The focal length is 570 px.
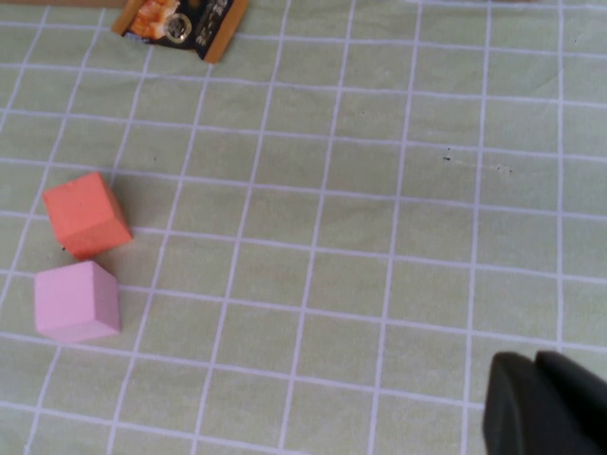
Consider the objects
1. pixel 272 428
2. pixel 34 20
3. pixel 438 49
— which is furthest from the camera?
pixel 34 20

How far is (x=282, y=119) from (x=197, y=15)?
0.102m

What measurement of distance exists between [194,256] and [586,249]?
237 millimetres

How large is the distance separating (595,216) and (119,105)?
1.067ft

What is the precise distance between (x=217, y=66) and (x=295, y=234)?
0.479ft

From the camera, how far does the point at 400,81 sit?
0.400m

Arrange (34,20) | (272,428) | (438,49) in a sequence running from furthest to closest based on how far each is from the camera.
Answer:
(34,20), (438,49), (272,428)

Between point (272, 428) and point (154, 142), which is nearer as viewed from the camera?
point (272, 428)

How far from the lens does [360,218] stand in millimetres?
364

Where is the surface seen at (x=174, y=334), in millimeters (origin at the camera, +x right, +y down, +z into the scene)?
(-77, 57, 348)

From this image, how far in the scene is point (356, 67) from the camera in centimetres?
40.8

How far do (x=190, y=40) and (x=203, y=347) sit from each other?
0.220 meters

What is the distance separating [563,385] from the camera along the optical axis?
0.321 ft

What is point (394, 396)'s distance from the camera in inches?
12.68

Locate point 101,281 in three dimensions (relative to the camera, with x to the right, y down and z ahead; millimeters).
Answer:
(-118, 24, 339)

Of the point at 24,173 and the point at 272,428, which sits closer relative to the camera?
the point at 272,428

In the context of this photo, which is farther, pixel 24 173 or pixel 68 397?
pixel 24 173

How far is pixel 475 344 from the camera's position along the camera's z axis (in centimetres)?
32.8

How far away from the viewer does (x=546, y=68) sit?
392 mm

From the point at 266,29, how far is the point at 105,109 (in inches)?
5.14

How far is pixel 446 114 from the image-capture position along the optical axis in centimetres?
38.6

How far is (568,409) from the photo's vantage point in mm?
90

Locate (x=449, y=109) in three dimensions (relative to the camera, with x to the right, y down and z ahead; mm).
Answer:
(99, -88, 388)
